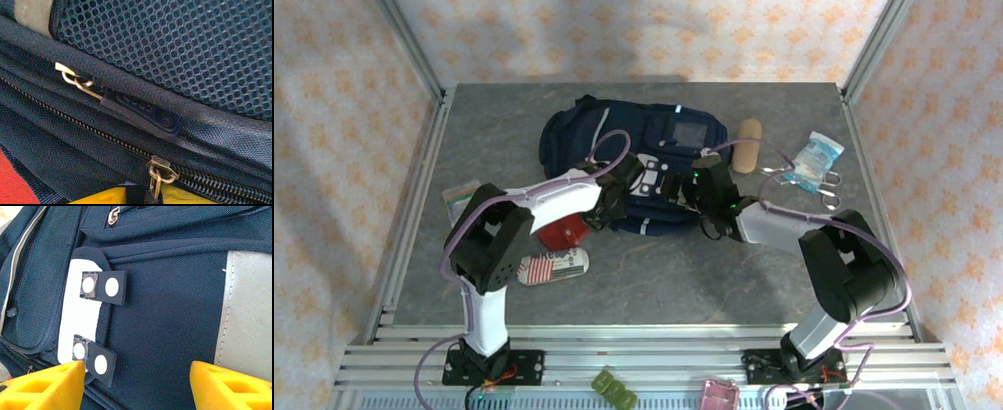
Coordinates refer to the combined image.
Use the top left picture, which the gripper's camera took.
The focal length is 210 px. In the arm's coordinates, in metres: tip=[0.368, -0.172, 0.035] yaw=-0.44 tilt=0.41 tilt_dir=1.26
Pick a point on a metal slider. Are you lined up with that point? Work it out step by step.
Metal slider: at (161, 169)
Where the gripper would land: (138, 196)
Offset right in the image ≈ 0.010 m
Offset up in the image ≈ 0.016 m
Image right, in the arm's axes = (cos(yaw), sin(yaw)) = (cos(-0.44), sin(-0.44)) = (0.905, -0.426)
Image up, in the arm's axes = (-sin(yaw), cos(yaw)) = (0.426, 0.905)
Move = offset right × image right + offset up × image up = 0.010 × (0.905, -0.426) + 0.016 × (0.426, 0.905) = (0.016, 0.010) m
Goal = tip + move = (0.368, -0.172) + (0.016, 0.010) = (0.384, -0.162) m
Distance to move = √(0.016² + 0.010²) = 0.019 m
Lined up (within 0.02 m)? 0.019 < 0.02, so yes
